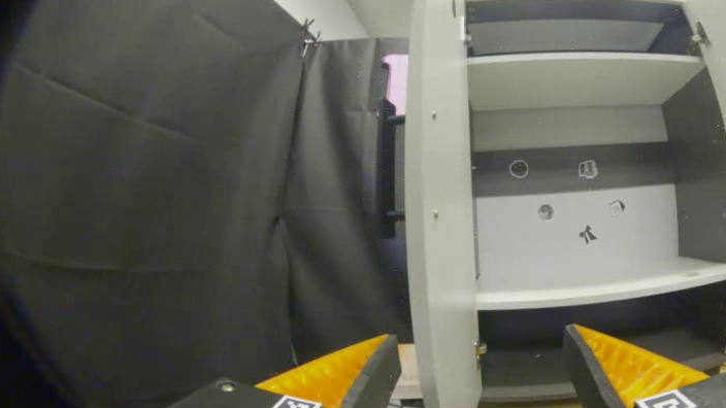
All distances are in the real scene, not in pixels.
Straight-line distance, the spot at column 304, row 63 to the spot at column 215, row 292: 1.16 metres.
The distance of the spot at column 506, row 92 from the spot at column 275, row 59 is about 1.05 metres.
A string stretched from the spot at column 430, row 324 to the spot at column 681, row 157 would measure 0.75 metres.
For the spot at column 430, row 324 versus the spot at column 275, row 59, the deeper object is the spot at column 275, row 59.
